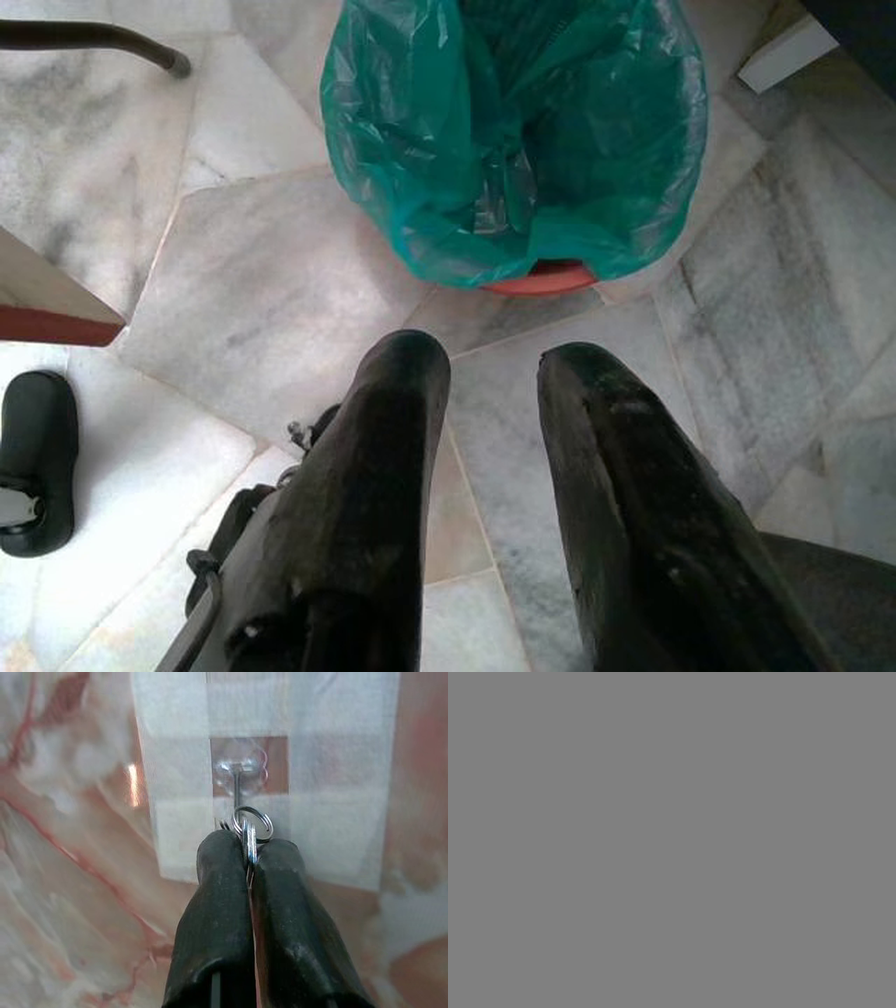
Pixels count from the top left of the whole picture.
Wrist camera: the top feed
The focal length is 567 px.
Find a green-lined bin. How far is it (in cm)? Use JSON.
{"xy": [513, 135], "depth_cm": 59.8}
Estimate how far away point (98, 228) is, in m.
0.618
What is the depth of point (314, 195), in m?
0.639
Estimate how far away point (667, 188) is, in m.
0.412
